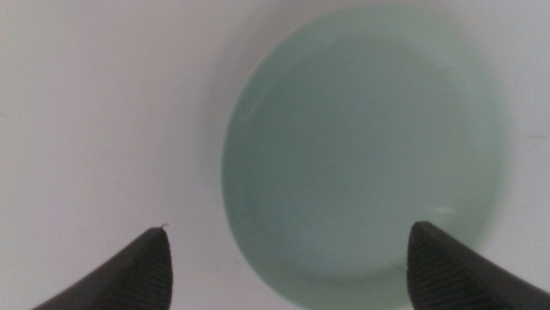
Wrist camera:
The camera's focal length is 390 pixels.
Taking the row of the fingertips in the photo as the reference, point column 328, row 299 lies below it.
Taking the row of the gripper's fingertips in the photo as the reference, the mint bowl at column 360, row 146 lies above it.
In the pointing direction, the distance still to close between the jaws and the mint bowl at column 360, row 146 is 5 in.
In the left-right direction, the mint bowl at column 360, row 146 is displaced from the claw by 2 in to the right.
